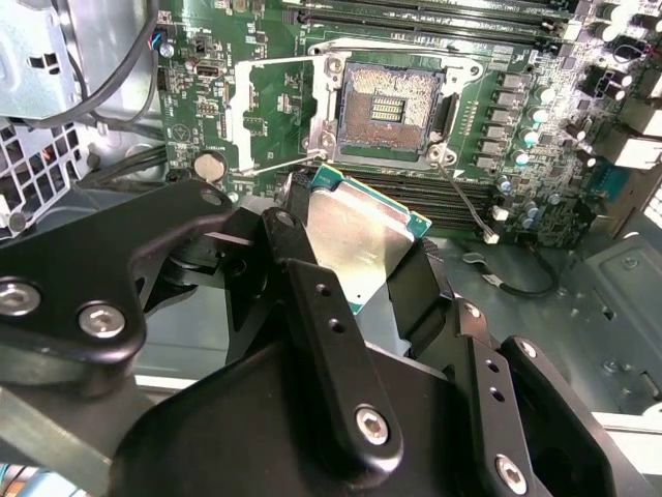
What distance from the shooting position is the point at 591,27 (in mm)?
226

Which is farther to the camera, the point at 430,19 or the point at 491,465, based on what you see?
the point at 430,19

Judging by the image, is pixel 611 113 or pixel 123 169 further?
pixel 123 169

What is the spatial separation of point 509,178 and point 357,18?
0.145 m

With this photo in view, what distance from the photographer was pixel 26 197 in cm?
23.5

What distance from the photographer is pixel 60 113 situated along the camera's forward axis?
0.589 feet

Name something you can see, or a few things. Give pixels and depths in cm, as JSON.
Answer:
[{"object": "cpu", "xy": [357, 243], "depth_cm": 14.9}]

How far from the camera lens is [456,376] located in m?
0.094

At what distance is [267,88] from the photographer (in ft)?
0.823

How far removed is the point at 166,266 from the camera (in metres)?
0.105

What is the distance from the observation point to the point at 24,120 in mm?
194

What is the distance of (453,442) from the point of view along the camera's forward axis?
0.077 metres

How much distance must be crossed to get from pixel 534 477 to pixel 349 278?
96 millimetres

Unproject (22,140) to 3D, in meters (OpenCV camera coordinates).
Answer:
(-0.172, -0.059, 0.227)

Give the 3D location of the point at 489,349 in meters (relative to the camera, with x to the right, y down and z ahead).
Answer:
(0.040, 0.026, 0.101)

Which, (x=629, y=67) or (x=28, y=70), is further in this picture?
(x=629, y=67)

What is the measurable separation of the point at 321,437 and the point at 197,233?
0.196 feet

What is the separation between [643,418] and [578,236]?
0.146m
